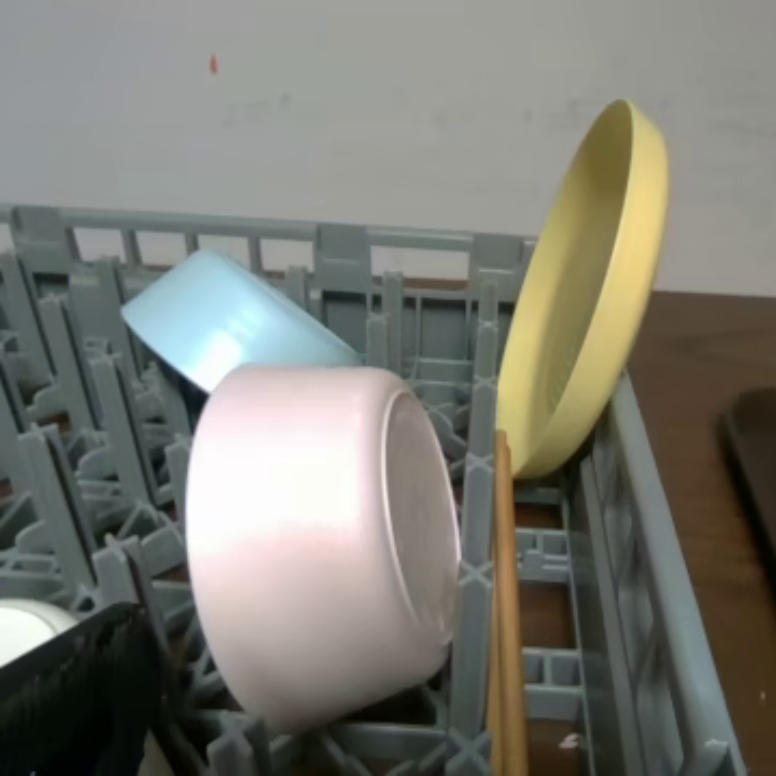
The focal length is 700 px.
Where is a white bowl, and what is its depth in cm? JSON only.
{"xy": [322, 527], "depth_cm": 17.7}
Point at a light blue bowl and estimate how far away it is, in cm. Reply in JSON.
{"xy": [216, 322], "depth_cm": 29.5}
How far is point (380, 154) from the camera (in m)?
0.56
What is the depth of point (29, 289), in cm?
44.8
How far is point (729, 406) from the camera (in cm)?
44.0
